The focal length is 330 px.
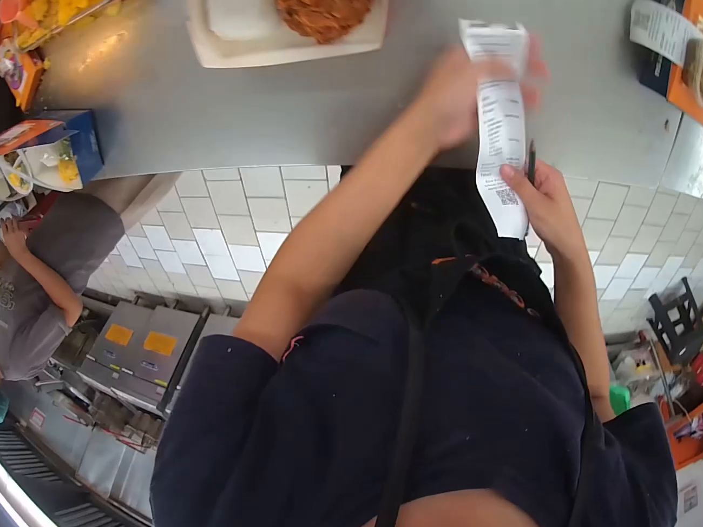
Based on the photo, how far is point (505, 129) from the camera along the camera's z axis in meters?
0.28

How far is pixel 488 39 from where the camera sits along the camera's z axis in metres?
0.21

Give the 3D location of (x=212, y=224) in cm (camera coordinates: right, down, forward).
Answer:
(-73.5, -19.5, 165.0)

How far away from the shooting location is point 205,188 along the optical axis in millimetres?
1483

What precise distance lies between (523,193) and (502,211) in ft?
0.12

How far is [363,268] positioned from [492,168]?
184 millimetres

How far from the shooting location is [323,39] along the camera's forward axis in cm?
27.2

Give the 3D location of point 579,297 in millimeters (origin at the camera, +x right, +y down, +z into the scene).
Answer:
(235, 40, 286)

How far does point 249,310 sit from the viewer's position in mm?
311

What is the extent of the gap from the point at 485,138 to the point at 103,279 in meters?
2.94

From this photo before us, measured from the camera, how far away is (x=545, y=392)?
187mm

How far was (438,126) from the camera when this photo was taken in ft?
0.88

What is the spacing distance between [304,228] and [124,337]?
2.37 metres

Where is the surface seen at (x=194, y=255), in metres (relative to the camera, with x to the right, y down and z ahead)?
(-0.948, -0.039, 1.864)

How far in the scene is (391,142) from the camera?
0.28 metres

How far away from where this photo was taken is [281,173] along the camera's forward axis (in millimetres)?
1371

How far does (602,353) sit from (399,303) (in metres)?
0.26
